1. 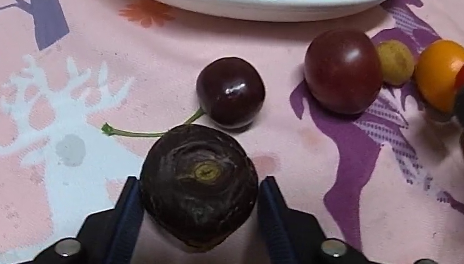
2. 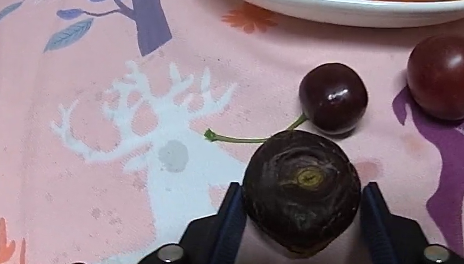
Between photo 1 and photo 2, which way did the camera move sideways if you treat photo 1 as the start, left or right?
left

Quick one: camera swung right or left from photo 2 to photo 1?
right

